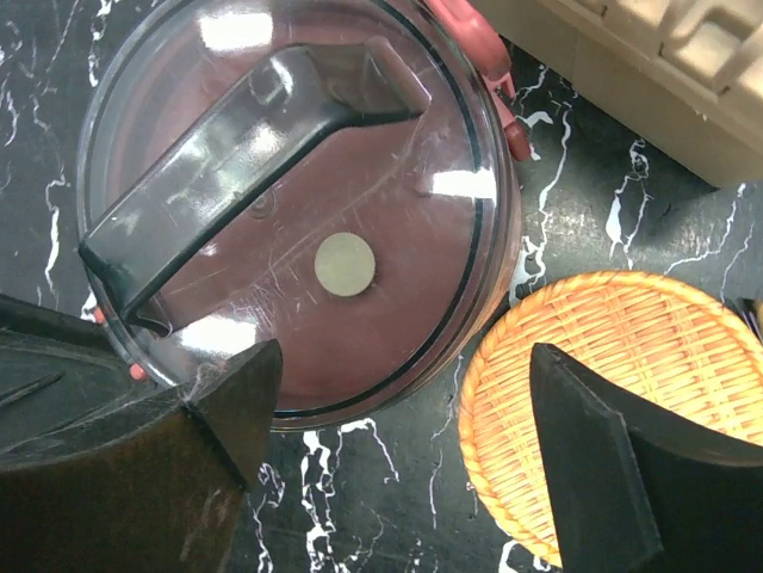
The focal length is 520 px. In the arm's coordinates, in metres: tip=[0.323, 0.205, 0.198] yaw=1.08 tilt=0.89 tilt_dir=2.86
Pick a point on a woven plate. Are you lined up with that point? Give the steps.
Woven plate: pixel (637, 325)
Where the gripper would land, going straight down: (407, 350)
Gap right in the image ≈ 0.088 m
Gap up in the image ≈ -0.003 m
Image right, in the arm's axes = (cos(yaw), sin(yaw)) = (cos(1.08), sin(1.08)) = (0.471, 0.882)
Image up, in the arm's axes = (-sin(yaw), cos(yaw)) = (-0.882, 0.471)
Move = gap right · image right + gap up · image up = 0.088 · (0.471, 0.882) + (-0.003) · (-0.882, 0.471) = (0.044, 0.076) m
Goal = tip + move = (0.323, 0.205) + (0.044, 0.076) = (0.367, 0.281) m
Length of the move = √(0.044² + 0.076²) = 0.088 m
Lined up (within 0.02 m)? 0.088 ≥ 0.02, so no
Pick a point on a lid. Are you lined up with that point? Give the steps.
Lid: pixel (233, 122)
Where the gripper would land, going straight down: (407, 350)
Gap right in the image ≈ -0.032 m
Gap up in the image ≈ 0.059 m
Image right, in the arm's axes = (cos(yaw), sin(yaw)) = (cos(1.08), sin(1.08)) = (0.471, 0.882)
Image up, in the arm's axes = (-sin(yaw), cos(yaw)) = (-0.882, 0.471)
Move = gap right · image right + gap up · image up = -0.032 · (0.471, 0.882) + 0.059 · (-0.882, 0.471) = (-0.067, 0.000) m
Goal = tip + move = (0.323, 0.205) + (-0.067, 0.000) = (0.256, 0.205) m
Length of the move = √((-0.067)² + 0.000²) = 0.067 m
Lined up (within 0.02 m)? 0.067 ≥ 0.02, so no
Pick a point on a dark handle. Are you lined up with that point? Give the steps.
Dark handle: pixel (317, 90)
Where the gripper would land, going straight down: (407, 350)
Gap right in the image ≈ -0.011 m
Gap up in the image ≈ 0.065 m
Image right, in the arm's axes = (cos(yaw), sin(yaw)) = (cos(1.08), sin(1.08)) = (0.471, 0.882)
Image up, in the arm's axes = (-sin(yaw), cos(yaw)) = (-0.882, 0.471)
Move = gap right · image right + gap up · image up = -0.011 · (0.471, 0.882) + 0.065 · (-0.882, 0.471) = (-0.063, 0.021) m
Goal = tip + move = (0.323, 0.205) + (-0.063, 0.021) = (0.260, 0.226) m
Length of the move = √((-0.063)² + 0.021²) = 0.066 m
Lined up (within 0.02 m)? 0.066 ≥ 0.02, so no
